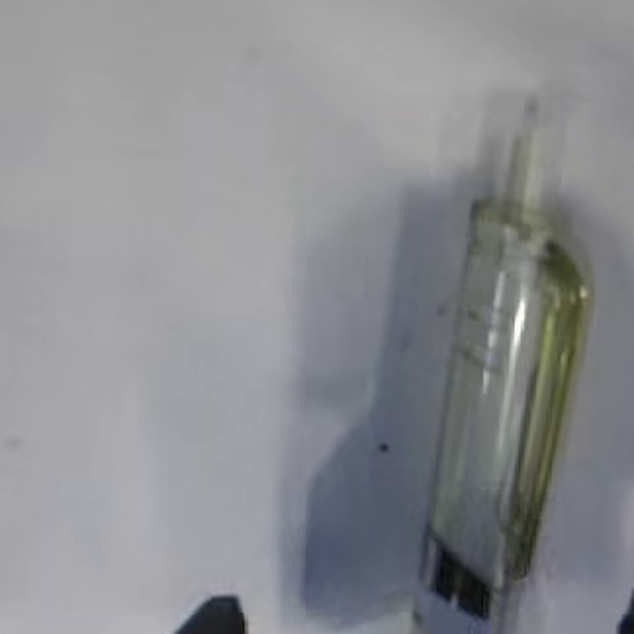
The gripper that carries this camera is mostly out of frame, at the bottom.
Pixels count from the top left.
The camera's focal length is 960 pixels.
The horizontal offset in the image from the tool tip to the pen seen at (478, 552) is 7 millimeters right.
Ignoring sideways offset, the pen seen at (478, 552) is ahead of the fingertips along the tool axis by 5 millimeters.
Viewed through the wrist-mounted camera, the pen seen at (478, 552) is displaced vertically from the gripper's boresight by 6 millimeters up.
